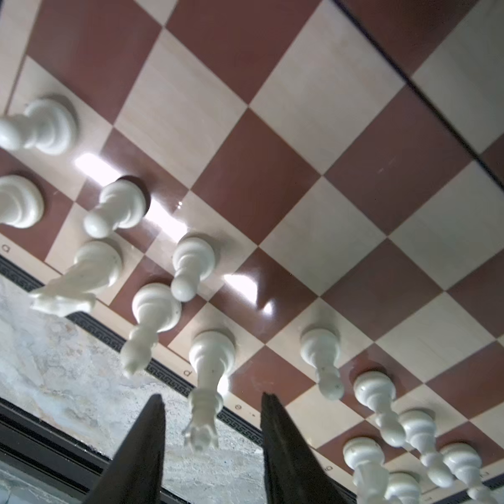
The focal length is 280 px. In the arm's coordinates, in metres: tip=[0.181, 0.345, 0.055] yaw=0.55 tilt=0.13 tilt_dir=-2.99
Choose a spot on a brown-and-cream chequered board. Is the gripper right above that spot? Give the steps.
Brown-and-cream chequered board: pixel (291, 153)
Where the gripper would land: (209, 408)
Offset right in the image ≈ 0.023 m
Offset up in the image ≈ 0.074 m
Image right, in the arm's axes = (cos(yaw), sin(yaw)) = (cos(0.55), sin(0.55)) = (0.853, 0.523)
Image up, in the arm's axes = (-sin(yaw), cos(yaw)) = (-0.523, 0.853)
Move = offset right × image right + offset up × image up = 0.023 × (0.853, 0.523) + 0.074 × (-0.523, 0.853) = (-0.019, 0.075) m
New position = tip + move = (0.181, 0.345) + (-0.019, 0.075) = (0.162, 0.420) m
Length of the move = √((-0.019)² + 0.075²) = 0.077 m
Lined up (within 0.02 m)? 0.077 ≥ 0.02, so no
